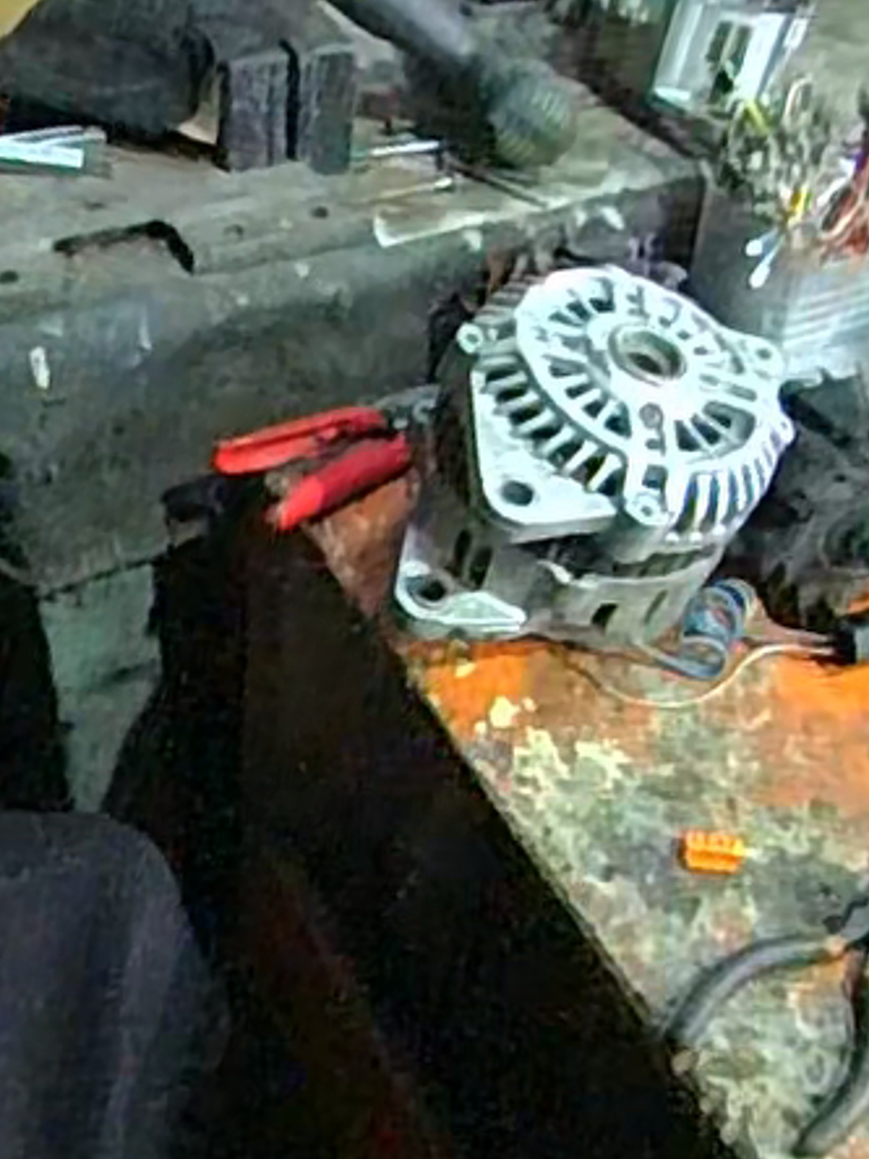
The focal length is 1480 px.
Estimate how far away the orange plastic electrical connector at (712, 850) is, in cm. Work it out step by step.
Opposite edges: (677, 850), (747, 857)
True span ≈ 2.7 cm
Span in pixels = √((747 − 677)² + (857 − 850)²) = 70 px
Distance from the camera = focal length × true span ÷ span in pixels = 1480 × 2.7 ÷ 70 = 57.1 cm
